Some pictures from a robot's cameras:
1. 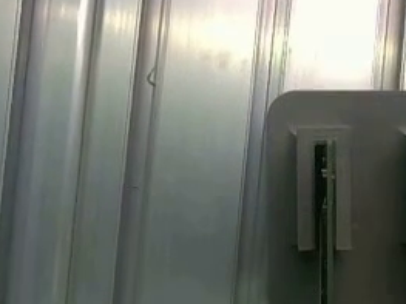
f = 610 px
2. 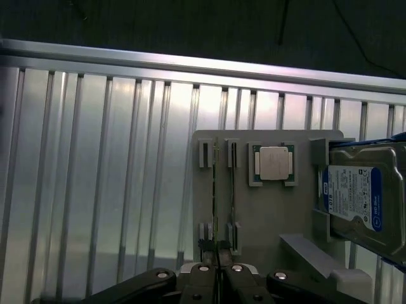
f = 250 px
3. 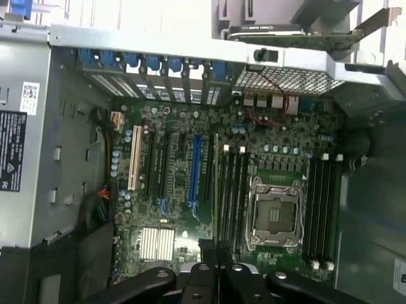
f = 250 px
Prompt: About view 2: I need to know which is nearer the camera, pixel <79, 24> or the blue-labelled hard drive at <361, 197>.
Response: the blue-labelled hard drive at <361, 197>

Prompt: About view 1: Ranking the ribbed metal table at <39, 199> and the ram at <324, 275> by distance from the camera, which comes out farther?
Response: the ribbed metal table

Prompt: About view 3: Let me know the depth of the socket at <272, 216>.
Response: about 34.4 cm

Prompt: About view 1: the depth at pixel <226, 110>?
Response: about 20.4 cm

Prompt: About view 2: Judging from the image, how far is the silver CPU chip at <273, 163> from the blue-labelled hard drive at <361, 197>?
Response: about 10.7 cm

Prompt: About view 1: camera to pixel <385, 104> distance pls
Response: about 19.2 cm

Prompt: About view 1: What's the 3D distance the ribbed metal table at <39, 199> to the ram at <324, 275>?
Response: about 9.7 cm

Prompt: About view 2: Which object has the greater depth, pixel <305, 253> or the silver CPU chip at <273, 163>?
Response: the silver CPU chip at <273, 163>

